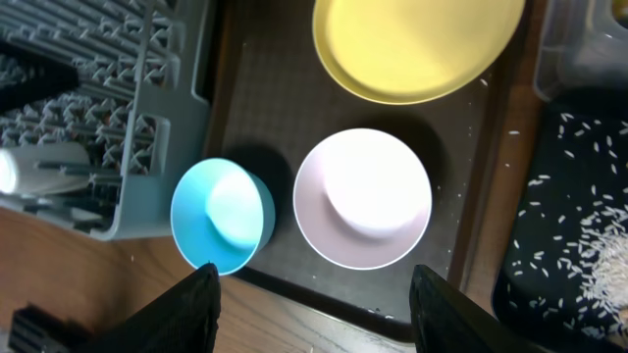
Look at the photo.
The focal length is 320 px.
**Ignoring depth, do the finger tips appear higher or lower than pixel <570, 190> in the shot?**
lower

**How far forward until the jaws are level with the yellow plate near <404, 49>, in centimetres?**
25.7

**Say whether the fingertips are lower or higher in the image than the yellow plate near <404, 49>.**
lower

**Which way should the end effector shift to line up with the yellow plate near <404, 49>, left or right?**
right

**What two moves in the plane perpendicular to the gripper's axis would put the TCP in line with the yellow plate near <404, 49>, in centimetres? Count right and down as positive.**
(8.8, -5.5)

